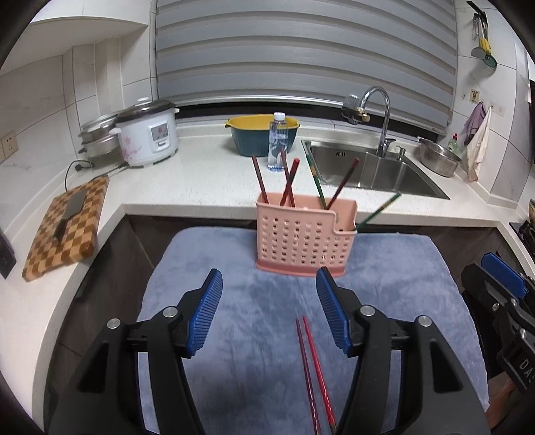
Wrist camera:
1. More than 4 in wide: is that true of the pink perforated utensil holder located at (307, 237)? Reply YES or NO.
YES
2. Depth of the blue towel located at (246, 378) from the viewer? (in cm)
23.6 cm
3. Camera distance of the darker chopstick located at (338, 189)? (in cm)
33.2 cm
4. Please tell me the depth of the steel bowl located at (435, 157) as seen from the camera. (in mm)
727 mm
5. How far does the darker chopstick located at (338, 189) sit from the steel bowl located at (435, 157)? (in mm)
841 mm
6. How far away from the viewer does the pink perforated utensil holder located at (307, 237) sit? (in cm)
36.1 cm
